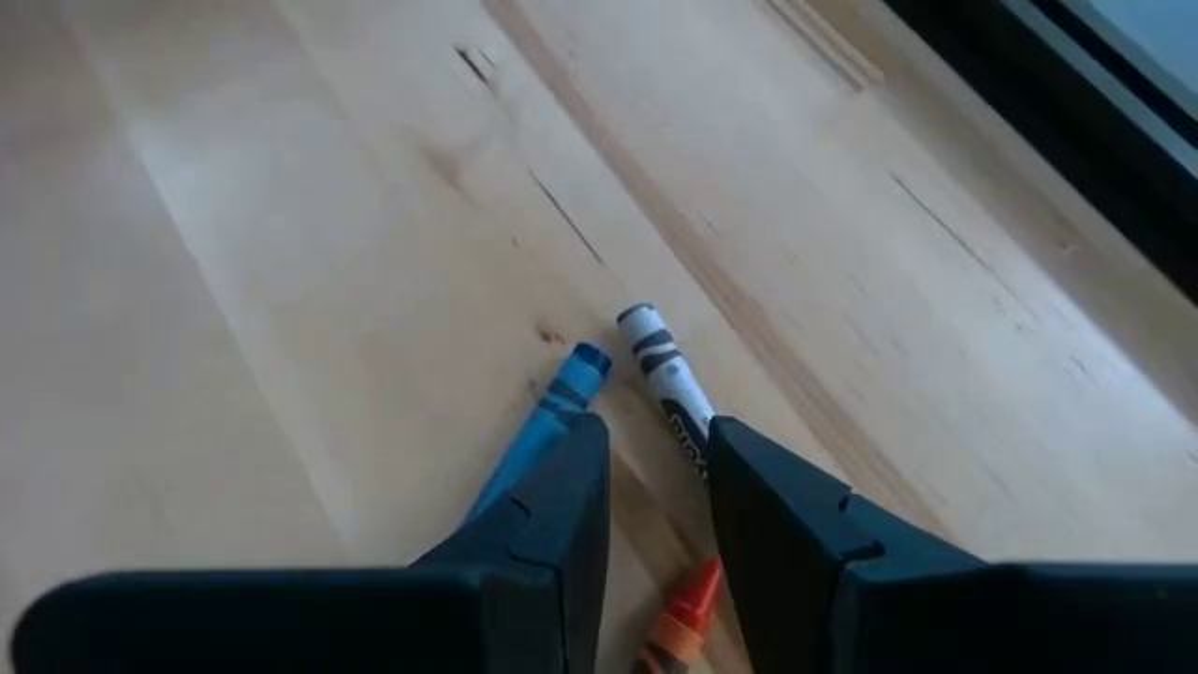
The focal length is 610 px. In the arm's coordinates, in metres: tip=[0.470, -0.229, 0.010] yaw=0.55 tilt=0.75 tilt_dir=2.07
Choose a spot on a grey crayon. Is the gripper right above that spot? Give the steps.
Grey crayon: pixel (663, 375)
Going straight down, the gripper lands at: (660, 454)
Offset right in the picture: about -0.001 m
Offset up in the picture: about 0.014 m
Picture right, in the arm's axes = (cos(yaw), sin(yaw)) = (cos(0.55), sin(0.55)) = (0.853, 0.523)
Picture up, in the arm's axes = (-sin(yaw), cos(yaw)) = (-0.523, 0.853)
Move = offset right * picture right + offset up * picture up = -0.001 * (0.853, 0.523) + 0.014 * (-0.523, 0.853) = (-0.008, 0.011) m
New position = tip + move = (0.470, -0.229) + (-0.008, 0.011) = (0.462, -0.218) m
Distance to move = sqrt((-0.008)^2 + 0.011^2) = 0.014 m
Lined up (within 0.02 m)? 0.014 < 0.02, so yes
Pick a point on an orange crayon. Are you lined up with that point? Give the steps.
Orange crayon: pixel (678, 615)
Going straight down, the gripper lands at: (660, 454)
Offset right in the picture: about 0.001 m
Offset up in the picture: about -0.029 m
Picture right, in the arm's axes = (cos(yaw), sin(yaw)) = (cos(0.55), sin(0.55)) = (0.853, 0.523)
Picture up, in the arm's axes = (-sin(yaw), cos(yaw)) = (-0.523, 0.853)
Move = offset right * picture right + offset up * picture up = 0.001 * (0.853, 0.523) + (-0.029) * (-0.523, 0.853) = (0.016, -0.024) m
New position = tip + move = (0.470, -0.229) + (0.016, -0.024) = (0.486, -0.253) m
Distance to move = sqrt(0.016^2 + (-0.024)^2) = 0.029 m
Lined up (within 0.02 m)? 0.029 >= 0.02, so no
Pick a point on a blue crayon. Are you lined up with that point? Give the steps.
Blue crayon: pixel (553, 416)
Going straight down, the gripper lands at: (660, 454)
Offset right in the picture: about -0.021 m
Offset up in the picture: about 0.006 m
Picture right, in the arm's axes = (cos(yaw), sin(yaw)) = (cos(0.55), sin(0.55)) = (0.853, 0.523)
Picture up, in the arm's axes = (-sin(yaw), cos(yaw)) = (-0.523, 0.853)
Move = offset right * picture right + offset up * picture up = -0.021 * (0.853, 0.523) + 0.006 * (-0.523, 0.853) = (-0.021, -0.006) m
New position = tip + move = (0.470, -0.229) + (-0.021, -0.006) = (0.449, -0.235) m
Distance to move = sqrt((-0.021)^2 + (-0.006)^2) = 0.022 m
Lined up (within 0.02 m)? 0.022 >= 0.02, so no
